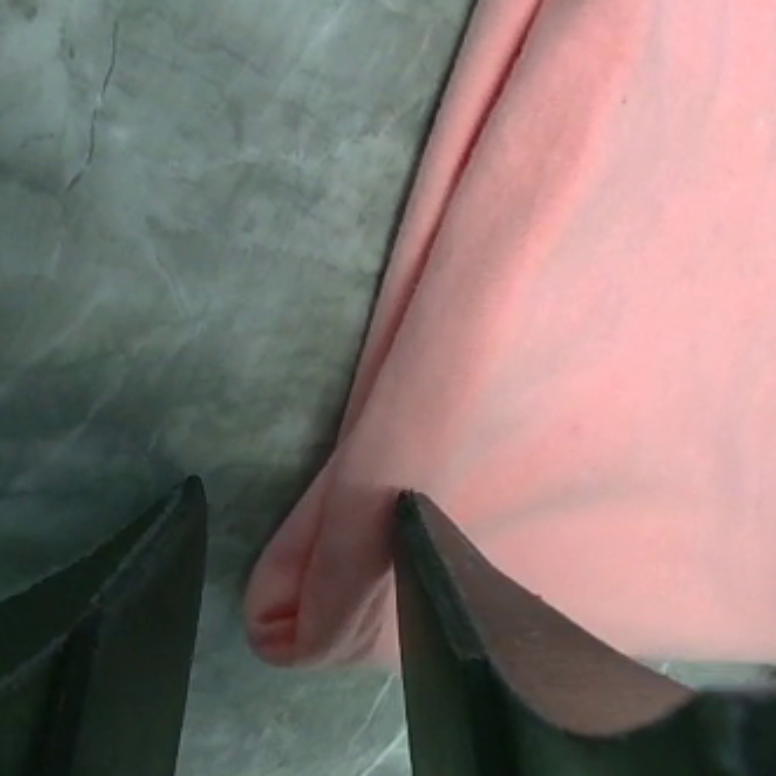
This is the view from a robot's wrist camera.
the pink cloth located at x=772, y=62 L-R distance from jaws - Right by 92 millimetres
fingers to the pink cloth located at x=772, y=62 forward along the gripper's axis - 86 millimetres
